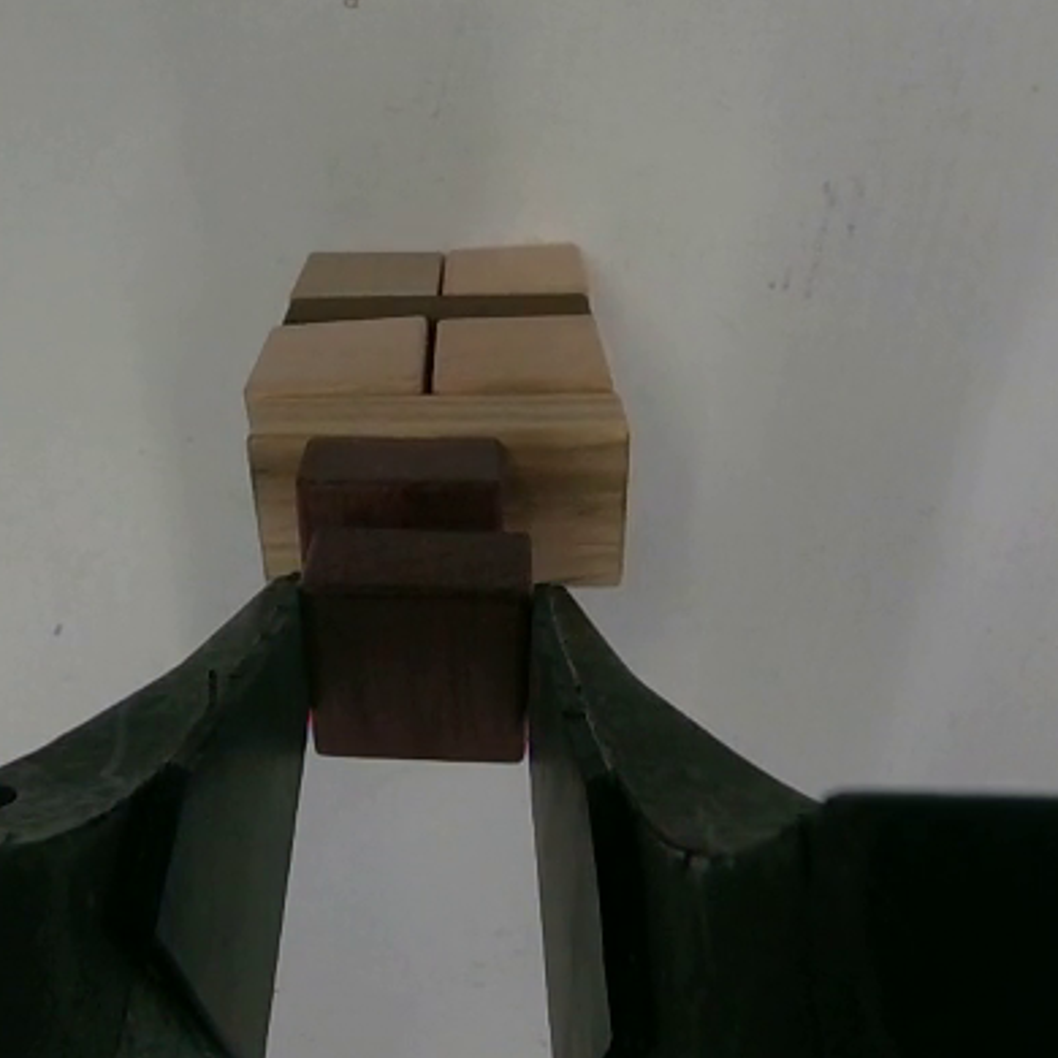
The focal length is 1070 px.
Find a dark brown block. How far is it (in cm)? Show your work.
Position in the image: (419, 649)
Edges: (412, 759), (417, 531)
Apparent size = sqrt((417 - 412)**2 + (759 - 531)**2) = 228 px
Actual size ~ 3.2 cm
Depth = focal length * actual size / apparent size = 1070 * 3.2 / 228 = 15.0 cm
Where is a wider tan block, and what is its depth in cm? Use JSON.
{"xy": [579, 497], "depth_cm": 17.0}
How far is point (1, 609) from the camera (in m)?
0.293
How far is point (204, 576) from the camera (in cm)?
28.7
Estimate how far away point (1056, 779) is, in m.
0.319
